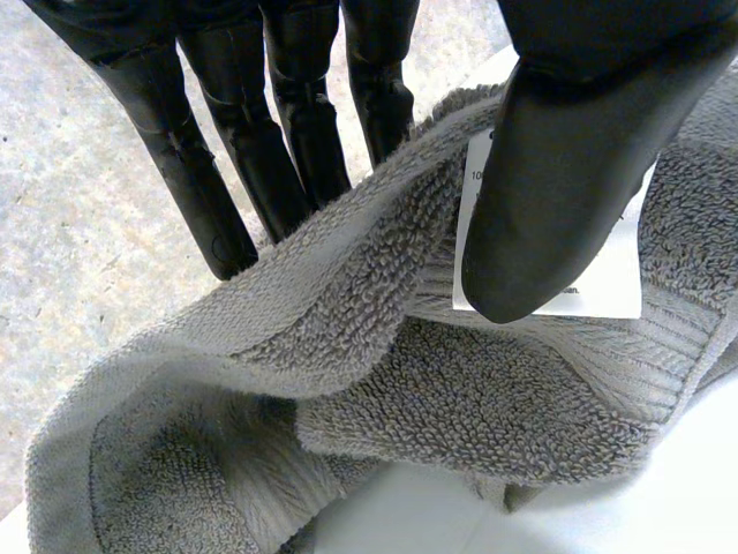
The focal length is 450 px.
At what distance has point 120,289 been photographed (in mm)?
580

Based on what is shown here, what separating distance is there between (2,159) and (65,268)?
0.137m

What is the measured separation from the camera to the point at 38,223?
1.747 ft

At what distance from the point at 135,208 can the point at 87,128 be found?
0.357 feet

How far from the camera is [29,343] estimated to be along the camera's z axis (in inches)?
20.91

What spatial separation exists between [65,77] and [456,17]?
679mm

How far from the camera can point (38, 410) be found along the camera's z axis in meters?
0.538

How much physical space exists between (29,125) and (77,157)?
0.186ft

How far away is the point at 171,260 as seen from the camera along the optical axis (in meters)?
0.612

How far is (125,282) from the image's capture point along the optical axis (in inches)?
22.96

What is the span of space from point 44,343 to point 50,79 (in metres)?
0.316

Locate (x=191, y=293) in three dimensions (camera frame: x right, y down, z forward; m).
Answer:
(-0.247, 0.018, 0.627)

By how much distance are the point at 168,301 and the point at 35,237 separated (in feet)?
0.552

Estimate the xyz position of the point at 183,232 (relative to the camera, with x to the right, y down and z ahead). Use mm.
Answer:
(-255, -66, 619)

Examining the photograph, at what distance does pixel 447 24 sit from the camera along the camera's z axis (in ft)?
2.811

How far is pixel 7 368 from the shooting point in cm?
52.1

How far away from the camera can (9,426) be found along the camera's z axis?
1.719ft

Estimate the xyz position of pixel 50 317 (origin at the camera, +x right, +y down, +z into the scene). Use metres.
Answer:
(-0.386, 0.045, 0.541)
